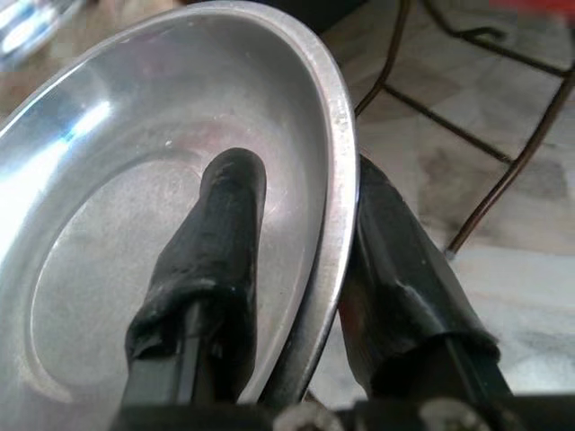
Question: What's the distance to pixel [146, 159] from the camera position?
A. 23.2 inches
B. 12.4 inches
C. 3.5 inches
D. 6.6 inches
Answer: D

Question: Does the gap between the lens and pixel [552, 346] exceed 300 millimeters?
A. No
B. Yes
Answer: B

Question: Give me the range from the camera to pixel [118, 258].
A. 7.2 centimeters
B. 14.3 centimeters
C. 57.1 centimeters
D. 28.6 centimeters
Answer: B

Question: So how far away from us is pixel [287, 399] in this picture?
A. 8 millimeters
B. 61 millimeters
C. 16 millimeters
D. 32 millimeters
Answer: B

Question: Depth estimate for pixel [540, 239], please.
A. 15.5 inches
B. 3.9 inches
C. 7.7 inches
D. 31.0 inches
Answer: D

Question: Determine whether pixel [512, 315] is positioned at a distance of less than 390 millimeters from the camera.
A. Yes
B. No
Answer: B

